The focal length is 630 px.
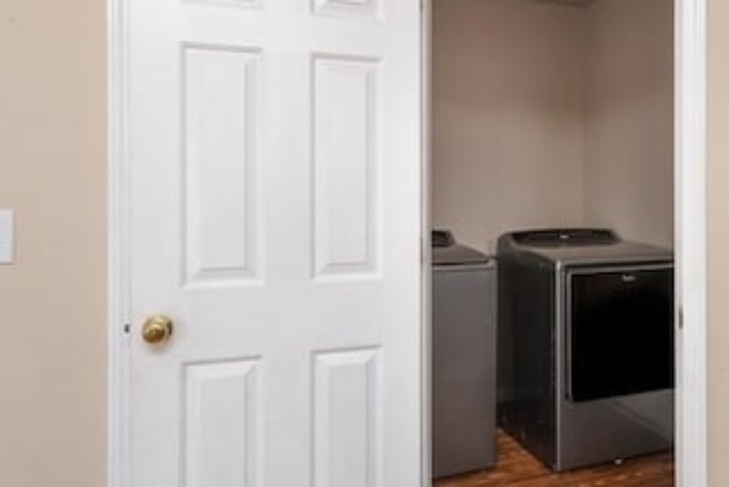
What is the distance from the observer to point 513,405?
307cm

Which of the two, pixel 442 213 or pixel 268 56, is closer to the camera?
pixel 268 56

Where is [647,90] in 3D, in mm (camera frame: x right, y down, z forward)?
(1421, -767, 2906)

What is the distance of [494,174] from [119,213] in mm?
2274

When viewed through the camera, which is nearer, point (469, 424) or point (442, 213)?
point (469, 424)

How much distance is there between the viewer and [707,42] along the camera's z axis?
4.43 feet

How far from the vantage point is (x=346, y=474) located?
1.70 m

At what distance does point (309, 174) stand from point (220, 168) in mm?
204

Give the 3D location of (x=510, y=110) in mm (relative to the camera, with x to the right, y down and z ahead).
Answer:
(833, -750, 3417)

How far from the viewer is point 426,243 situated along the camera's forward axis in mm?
1735

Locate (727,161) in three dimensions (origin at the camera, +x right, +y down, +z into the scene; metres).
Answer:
(0.86, -0.19, 1.35)

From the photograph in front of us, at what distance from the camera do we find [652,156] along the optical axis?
9.51 feet

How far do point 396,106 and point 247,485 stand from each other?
1.00m

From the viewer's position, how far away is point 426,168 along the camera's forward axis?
170cm

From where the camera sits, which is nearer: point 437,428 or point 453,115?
point 437,428

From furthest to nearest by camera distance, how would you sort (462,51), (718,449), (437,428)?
1. (462,51)
2. (437,428)
3. (718,449)

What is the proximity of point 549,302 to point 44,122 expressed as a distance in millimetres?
1945

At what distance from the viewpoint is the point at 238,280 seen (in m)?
1.60

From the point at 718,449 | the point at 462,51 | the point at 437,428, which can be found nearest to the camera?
the point at 718,449

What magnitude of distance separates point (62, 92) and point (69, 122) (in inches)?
2.6

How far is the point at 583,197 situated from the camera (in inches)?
138

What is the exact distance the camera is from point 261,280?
1.61 meters

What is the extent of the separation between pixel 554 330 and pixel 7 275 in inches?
76.0
